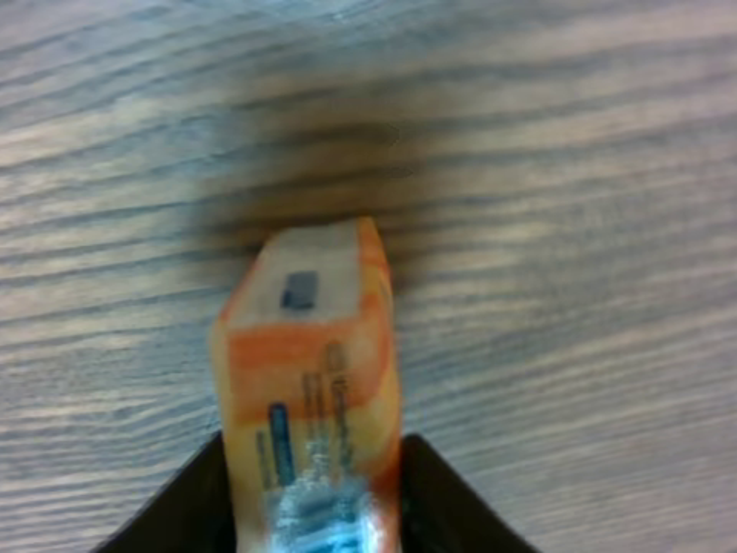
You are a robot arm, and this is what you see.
Estimate the distance between the camera and the point at (11, 172). No need to be exact. Tell me briefly.
I'd estimate 10 cm.

Does the gap between the lens and the point at (631, 329) exceed 20 cm? (yes/no)
no

Estimate the camera's range to the point at (132, 340). No need to be exact. Tell me briefly.
12 cm.

Estimate how far from the lens the point at (295, 191) is. No need to be exact. Tell me briefly.
It's 11 cm away.

Find the real distance, not the image one, between the point at (92, 306) and the point at (17, 372). No need to be exact. Tell me briefly.
roughly 3 cm

The point at (17, 372): less than 8 cm from camera? (yes/no)
no

What's the spatial distance between the point at (132, 340) and the point at (295, 191)? No need to be exact. Tell me briefly.
Estimated: 6 cm.

